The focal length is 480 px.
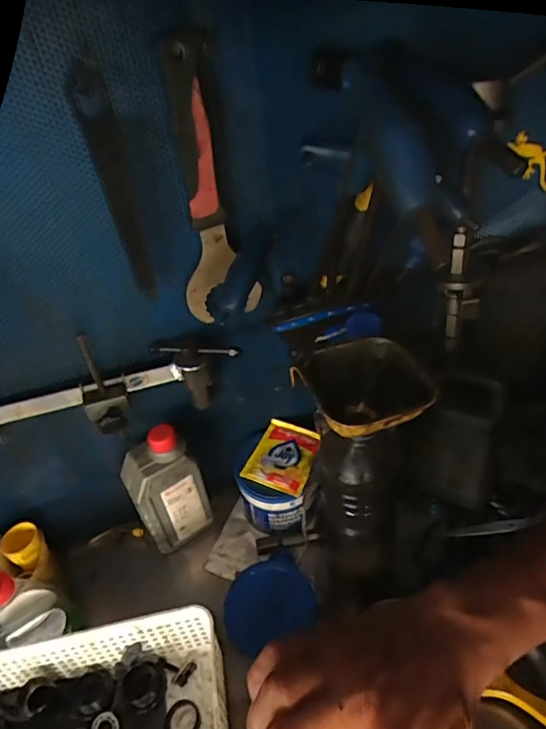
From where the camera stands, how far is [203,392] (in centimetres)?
55.7

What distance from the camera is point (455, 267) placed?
534 millimetres

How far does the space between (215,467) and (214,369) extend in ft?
0.575

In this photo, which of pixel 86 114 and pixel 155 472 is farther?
pixel 155 472

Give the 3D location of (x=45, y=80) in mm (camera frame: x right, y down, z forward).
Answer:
(-168, -210, 356)

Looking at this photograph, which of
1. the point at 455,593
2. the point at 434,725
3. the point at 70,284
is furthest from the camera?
the point at 70,284

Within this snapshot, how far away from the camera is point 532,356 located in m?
0.602

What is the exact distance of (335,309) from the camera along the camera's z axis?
497 millimetres

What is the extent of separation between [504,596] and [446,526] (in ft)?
1.038

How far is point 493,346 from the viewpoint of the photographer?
1.970 ft

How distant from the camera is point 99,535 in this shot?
2.095ft

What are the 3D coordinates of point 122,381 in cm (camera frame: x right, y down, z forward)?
(-15.7, 1.8, 50.3)

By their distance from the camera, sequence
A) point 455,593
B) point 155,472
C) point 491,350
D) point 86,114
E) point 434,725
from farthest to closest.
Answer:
point 491,350, point 155,472, point 86,114, point 455,593, point 434,725

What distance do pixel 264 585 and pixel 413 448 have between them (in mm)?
247

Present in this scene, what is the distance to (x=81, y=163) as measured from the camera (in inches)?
15.49

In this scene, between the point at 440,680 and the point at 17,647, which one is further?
the point at 17,647

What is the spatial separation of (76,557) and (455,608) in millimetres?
500

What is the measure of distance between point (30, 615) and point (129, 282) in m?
0.369

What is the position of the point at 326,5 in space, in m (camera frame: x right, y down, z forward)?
(0.033, -0.217, 0.292)

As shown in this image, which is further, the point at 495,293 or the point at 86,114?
the point at 495,293

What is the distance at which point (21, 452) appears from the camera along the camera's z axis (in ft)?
1.804

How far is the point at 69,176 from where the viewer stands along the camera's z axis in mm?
403

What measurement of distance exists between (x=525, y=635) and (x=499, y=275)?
0.371 metres
